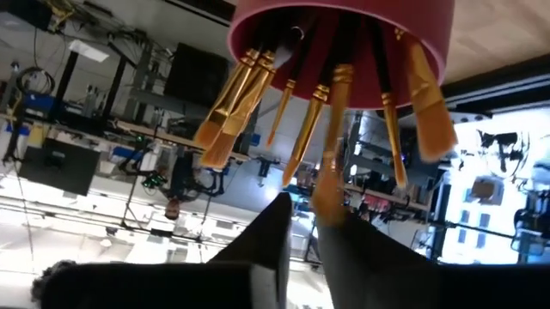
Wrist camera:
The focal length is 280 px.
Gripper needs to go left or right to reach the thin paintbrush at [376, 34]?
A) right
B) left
A
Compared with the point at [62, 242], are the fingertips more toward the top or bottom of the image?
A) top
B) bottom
A
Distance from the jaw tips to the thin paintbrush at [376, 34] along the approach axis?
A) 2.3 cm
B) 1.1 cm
A
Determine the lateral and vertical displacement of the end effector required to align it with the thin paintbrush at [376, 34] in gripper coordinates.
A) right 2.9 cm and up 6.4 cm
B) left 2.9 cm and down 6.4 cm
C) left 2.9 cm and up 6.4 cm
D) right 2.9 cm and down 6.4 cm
A
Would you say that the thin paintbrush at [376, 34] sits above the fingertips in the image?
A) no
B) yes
B
